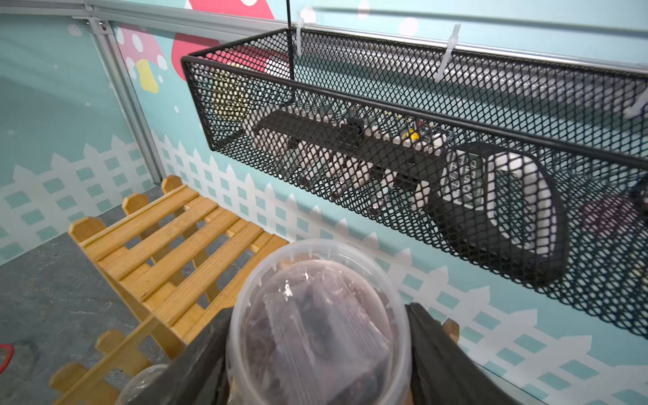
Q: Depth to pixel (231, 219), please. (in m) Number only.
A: 0.23
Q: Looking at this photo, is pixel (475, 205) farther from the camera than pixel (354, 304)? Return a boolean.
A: True
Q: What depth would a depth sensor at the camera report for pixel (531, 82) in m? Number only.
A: 0.20
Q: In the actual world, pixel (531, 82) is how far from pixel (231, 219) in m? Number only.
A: 0.30
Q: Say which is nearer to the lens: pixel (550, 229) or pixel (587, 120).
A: pixel (550, 229)
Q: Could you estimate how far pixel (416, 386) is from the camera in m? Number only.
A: 0.09
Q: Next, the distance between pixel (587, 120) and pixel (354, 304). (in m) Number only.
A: 0.26
